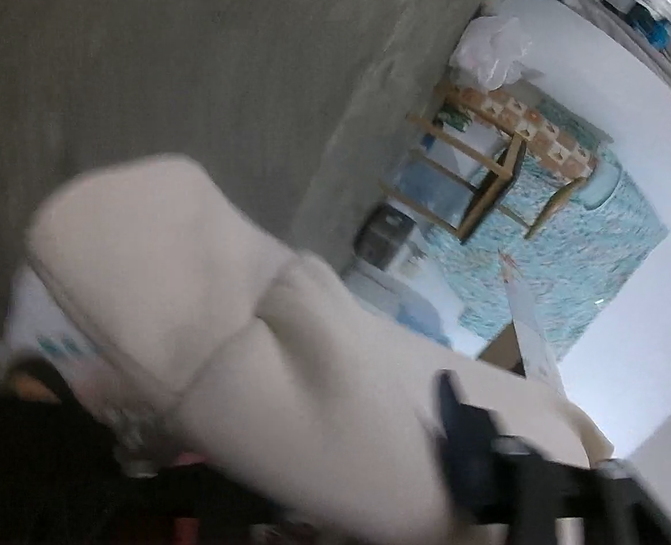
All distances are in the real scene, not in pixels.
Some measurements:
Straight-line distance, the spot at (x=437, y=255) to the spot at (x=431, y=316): 1.2 feet.
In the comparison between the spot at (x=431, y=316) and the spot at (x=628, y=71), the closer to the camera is the spot at (x=628, y=71).
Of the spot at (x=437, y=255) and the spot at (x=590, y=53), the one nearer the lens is the spot at (x=590, y=53).
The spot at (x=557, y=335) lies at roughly 6.0 feet from the camera.
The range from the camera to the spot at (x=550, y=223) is 5.4 feet.
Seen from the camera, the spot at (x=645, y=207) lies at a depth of 4.5 feet.
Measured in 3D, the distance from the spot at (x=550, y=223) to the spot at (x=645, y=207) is 2.0 feet.
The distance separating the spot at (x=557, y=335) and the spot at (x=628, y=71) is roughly 5.2 feet.
